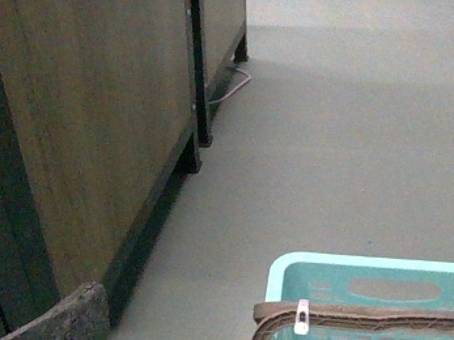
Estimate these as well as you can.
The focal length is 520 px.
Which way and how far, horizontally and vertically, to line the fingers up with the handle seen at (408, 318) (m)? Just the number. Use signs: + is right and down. 0.098, 0.205
